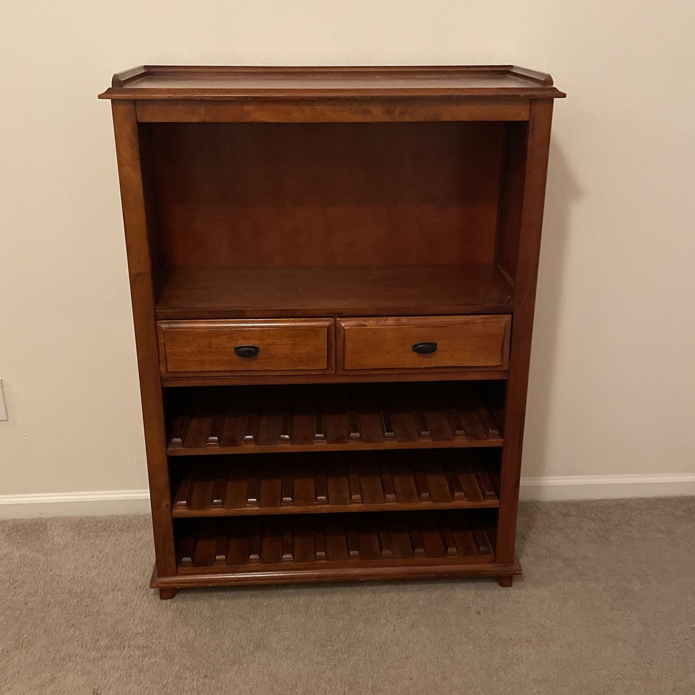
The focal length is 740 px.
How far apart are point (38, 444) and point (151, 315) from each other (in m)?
0.71

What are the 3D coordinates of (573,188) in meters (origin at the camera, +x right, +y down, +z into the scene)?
(0.54, -0.38, 1.76)

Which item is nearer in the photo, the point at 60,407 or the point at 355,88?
the point at 355,88

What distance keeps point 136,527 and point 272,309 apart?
2.78ft

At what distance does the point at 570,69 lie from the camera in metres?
1.66

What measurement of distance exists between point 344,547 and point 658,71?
132 cm

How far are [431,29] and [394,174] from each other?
12.6 inches

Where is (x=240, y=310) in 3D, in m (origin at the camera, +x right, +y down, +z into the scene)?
(-0.21, -0.07, 1.47)

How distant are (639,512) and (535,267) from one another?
0.94 m

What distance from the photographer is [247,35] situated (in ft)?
5.25

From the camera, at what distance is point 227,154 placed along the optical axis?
164 cm

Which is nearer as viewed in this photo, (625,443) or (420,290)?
(420,290)

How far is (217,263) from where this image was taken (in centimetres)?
171

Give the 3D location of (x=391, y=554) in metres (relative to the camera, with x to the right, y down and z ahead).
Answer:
(0.10, 0.49, 1.74)

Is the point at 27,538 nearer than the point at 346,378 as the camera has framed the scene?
No

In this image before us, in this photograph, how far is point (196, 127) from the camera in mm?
1604

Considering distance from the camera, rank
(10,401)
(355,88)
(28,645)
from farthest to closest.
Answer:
(10,401) → (28,645) → (355,88)

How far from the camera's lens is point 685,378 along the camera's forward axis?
1994 millimetres

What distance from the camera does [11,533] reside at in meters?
1.94

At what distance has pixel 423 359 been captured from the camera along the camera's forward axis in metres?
1.53

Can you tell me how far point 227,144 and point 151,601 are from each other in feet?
3.47

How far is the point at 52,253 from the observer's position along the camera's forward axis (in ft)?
5.71

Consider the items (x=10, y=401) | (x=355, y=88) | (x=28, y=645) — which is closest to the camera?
(x=355, y=88)
